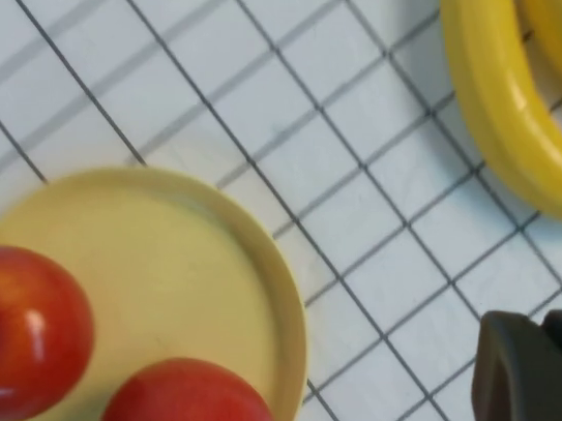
[INFO] point (145, 171) depth from viewpoint: 0.34 m
[INFO] point (239, 27) z distance from camera: 0.36 m
[INFO] measured distance point (219, 296) to point (199, 190): 0.06 m
[INFO] point (392, 276) camera range: 0.35 m
[INFO] range point (381, 380) to point (145, 171): 0.17 m
